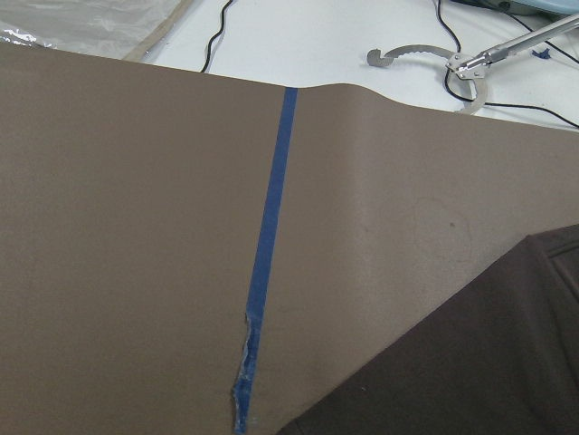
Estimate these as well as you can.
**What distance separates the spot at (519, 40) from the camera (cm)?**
Seen from the camera, the spot at (519, 40) lies at a depth of 55.7 cm.

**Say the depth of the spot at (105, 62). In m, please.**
The distance from the camera to the spot at (105, 62) is 0.342 m.

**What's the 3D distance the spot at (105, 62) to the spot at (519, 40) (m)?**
Taking depth into account, the spot at (105, 62) and the spot at (519, 40) are 0.515 m apart.

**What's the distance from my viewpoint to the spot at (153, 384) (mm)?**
The z-distance from the camera to the spot at (153, 384) is 209 mm.

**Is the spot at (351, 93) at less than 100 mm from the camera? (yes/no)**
no

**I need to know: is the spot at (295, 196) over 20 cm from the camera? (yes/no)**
yes

